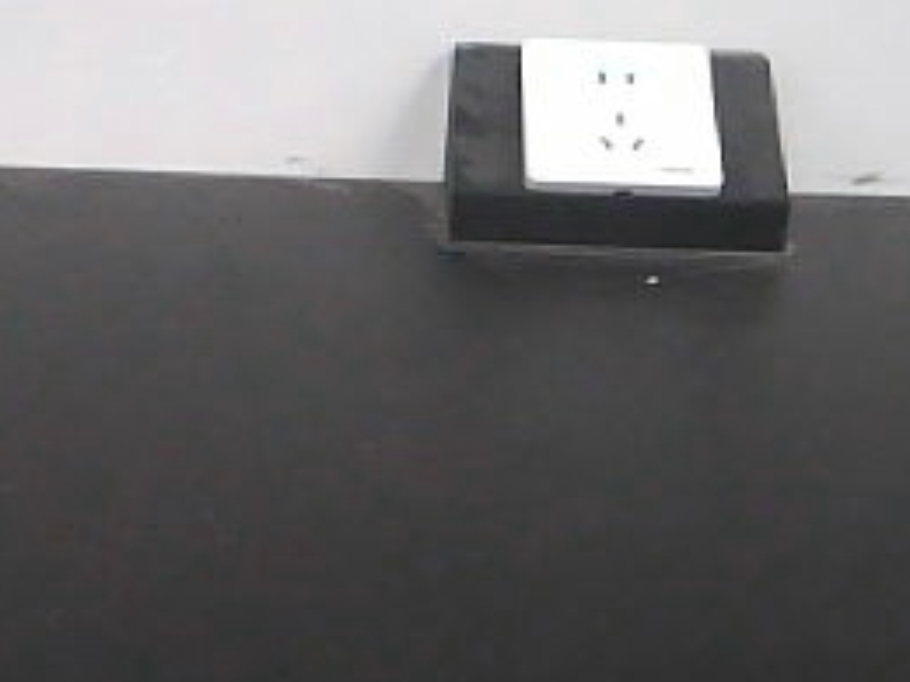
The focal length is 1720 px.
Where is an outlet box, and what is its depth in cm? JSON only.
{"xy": [617, 117], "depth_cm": 76.3}
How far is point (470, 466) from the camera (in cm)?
55.5
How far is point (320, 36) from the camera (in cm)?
80.4
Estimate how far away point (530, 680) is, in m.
0.45
